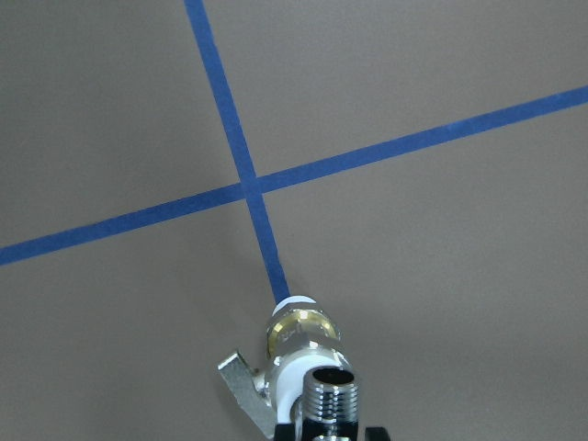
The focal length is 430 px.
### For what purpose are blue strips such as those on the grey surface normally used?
Marking out areas

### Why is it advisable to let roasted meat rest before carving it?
Resting allows the meat to retain more of its juices when it is carved.

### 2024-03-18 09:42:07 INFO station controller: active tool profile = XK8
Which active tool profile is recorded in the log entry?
The active tool profile is recorded as XK8.

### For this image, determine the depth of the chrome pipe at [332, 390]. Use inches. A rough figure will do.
6 inches.

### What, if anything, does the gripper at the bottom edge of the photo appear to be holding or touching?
A threaded metal fitting

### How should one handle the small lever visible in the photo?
Turn it gently, without forcing it

